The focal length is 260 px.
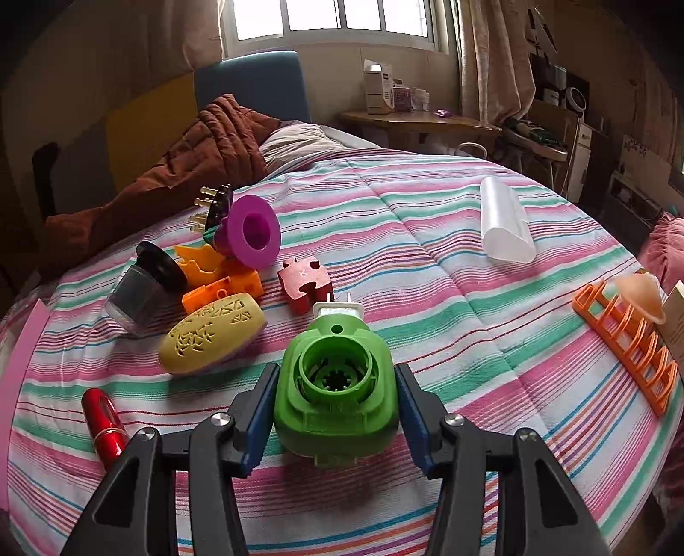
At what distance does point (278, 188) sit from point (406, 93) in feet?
3.248

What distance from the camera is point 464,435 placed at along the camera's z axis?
67 millimetres

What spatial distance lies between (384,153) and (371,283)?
1.210 feet

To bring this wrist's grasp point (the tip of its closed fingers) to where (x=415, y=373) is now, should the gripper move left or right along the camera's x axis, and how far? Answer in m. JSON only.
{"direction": "right", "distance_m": 0.042}

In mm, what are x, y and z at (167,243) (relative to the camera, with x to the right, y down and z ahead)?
(-211, -70, 275)

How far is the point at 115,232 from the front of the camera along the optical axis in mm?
300

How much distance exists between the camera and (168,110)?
22.72 inches

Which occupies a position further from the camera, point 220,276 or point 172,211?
point 172,211

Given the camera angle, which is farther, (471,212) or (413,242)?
(471,212)

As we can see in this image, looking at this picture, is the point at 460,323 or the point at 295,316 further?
the point at 295,316

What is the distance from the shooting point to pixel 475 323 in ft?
0.488

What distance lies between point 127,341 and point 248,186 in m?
0.293

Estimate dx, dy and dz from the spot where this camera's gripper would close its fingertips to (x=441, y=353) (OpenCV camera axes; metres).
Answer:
(0.059, -0.005, 0.009)

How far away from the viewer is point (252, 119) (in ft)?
1.615

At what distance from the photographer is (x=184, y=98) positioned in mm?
575

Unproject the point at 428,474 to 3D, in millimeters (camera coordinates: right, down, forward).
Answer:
(27, 52, 62)

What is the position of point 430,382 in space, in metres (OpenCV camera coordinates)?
(0.050, 0.044, 0.127)

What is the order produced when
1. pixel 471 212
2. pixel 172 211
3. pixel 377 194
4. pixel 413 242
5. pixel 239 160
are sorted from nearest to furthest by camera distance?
pixel 413 242, pixel 471 212, pixel 377 194, pixel 172 211, pixel 239 160

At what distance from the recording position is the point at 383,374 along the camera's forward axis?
0.312 feet

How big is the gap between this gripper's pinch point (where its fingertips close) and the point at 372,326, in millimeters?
41

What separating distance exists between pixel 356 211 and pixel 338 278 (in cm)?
10.7

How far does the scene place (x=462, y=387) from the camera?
0.121m

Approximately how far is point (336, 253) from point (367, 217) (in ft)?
0.223

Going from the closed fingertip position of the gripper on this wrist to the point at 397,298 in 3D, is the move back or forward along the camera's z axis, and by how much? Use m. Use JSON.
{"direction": "forward", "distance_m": 0.045}

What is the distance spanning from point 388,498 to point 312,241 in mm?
207

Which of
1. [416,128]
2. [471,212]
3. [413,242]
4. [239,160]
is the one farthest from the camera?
[416,128]

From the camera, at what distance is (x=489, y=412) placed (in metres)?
0.108
